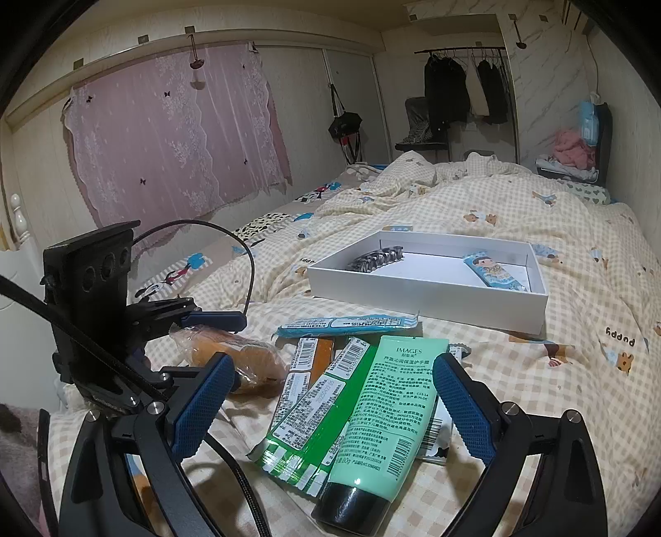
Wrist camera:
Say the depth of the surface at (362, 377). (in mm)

162 millimetres

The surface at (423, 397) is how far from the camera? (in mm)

127 millimetres

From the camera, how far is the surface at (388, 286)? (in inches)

10 inches

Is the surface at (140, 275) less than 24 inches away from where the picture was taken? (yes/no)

No

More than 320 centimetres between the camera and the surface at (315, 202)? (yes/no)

No

